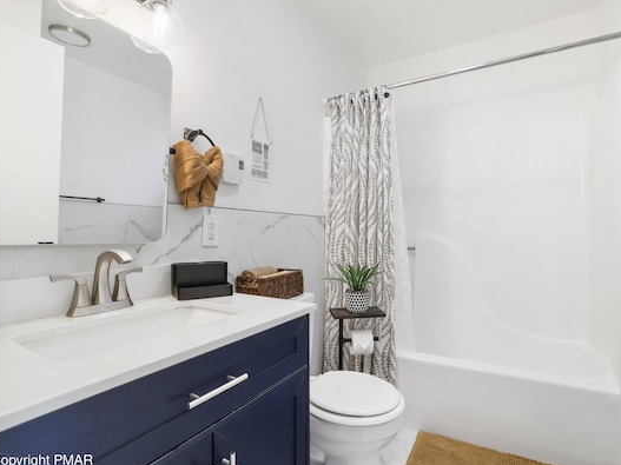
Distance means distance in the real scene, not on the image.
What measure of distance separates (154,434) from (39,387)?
0.74 ft

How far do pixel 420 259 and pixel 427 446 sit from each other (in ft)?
4.24

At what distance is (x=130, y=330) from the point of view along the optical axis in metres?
1.02

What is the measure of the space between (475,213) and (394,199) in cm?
86

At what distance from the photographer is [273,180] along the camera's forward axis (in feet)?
5.92

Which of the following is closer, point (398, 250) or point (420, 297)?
point (398, 250)

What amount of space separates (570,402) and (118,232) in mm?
2033

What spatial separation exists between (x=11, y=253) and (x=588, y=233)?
285 centimetres

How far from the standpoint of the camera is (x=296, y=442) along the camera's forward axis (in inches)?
41.7

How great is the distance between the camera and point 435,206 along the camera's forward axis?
259 cm

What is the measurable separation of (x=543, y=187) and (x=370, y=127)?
1315mm

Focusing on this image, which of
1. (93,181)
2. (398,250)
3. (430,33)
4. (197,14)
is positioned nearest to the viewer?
(93,181)

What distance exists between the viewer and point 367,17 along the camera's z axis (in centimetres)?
217

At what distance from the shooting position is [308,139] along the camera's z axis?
2101 millimetres

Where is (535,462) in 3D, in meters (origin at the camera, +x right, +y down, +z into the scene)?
(1.09, 1.11, 1.57)

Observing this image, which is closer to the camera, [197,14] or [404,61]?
[197,14]

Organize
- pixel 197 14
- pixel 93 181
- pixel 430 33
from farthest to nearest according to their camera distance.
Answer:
1. pixel 430 33
2. pixel 197 14
3. pixel 93 181

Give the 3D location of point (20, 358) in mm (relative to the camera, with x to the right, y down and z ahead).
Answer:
(-556, 242, 661)

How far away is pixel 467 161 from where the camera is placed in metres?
2.49

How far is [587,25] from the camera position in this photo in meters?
2.11

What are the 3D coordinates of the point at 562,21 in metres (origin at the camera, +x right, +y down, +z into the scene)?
(1.70, -1.42, 2.17)

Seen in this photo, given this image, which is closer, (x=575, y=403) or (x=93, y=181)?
(x=93, y=181)

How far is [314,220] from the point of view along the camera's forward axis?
2.14 m
